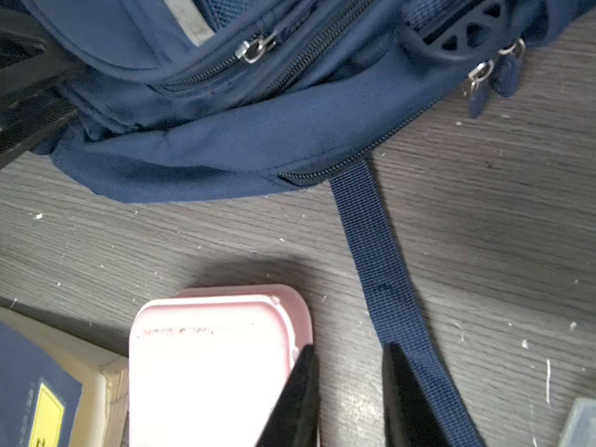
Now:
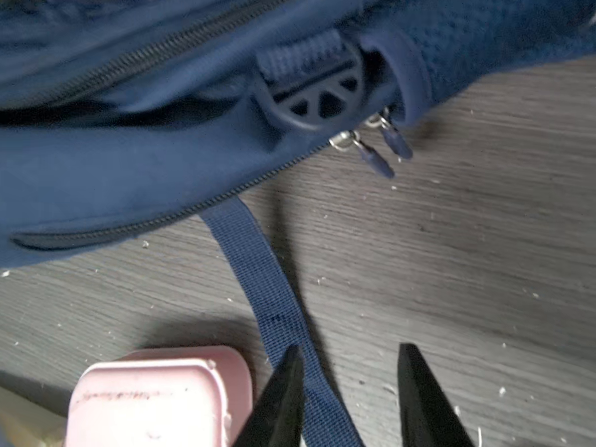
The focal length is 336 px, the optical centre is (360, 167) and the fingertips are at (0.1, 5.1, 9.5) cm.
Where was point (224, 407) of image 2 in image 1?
[291, 341]
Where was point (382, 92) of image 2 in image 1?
[524, 11]
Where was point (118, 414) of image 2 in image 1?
[183, 346]
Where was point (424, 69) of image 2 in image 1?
out of view
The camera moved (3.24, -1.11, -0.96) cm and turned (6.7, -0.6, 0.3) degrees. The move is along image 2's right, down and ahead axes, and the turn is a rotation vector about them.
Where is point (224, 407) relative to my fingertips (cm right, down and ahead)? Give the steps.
Match in image 1: (291, 341)
Lens distortion: small
Corrected for the turn = (291, 341) rotated by (-6.7, 0.6, -0.3) degrees = (291, 394)
Shift in x = 291 - 224 = 67 px
Pixels from centre = 291 - 360 = -69 px
Depth = (focal length * move right - pixels from centre * move ahead) / shift = (336 * 3.24 - (-69) * (-0.96)) / 67 = (1088.64 - 66.24) / 67 = 1022.4 / 67 = 15.3 cm
Right of the camera ≈ -6.1 cm
Down from the camera ≈ 10.2 cm
Offset = (right, down, depth) - fingertips = (-6.1, 10.2, 15.3) - (0.1, 5.1, 9.5) = (-6.2, 5.1, 5.8) cm
Between the fingers? no
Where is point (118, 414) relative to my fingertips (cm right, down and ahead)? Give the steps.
Match in image 1: (183, 346)
Lens distortion: small
Corrected for the turn = (183, 346) rotated by (-6.7, 0.6, -0.3) degrees = (176, 400)
Shift in x = 176 - 118 = 58 px
Pixels from centre = 176 - 360 = -184 px
Depth = (focal length * move right - pixels from centre * move ahead) / shift = (336 * 3.24 - (-184) * (-0.96)) / 58 = (1088.64 - 176.64) / 58 = 912 / 58 = 15.7 cm
Right of the camera ≈ -11.3 cm
Down from the camera ≈ 10.8 cm
Offset = (right, down, depth) - fingertips = (-11.3, 10.8, 15.7) - (0.1, 5.1, 9.5) = (-11.4, 5.7, 6.2) cm
Between the fingers? no
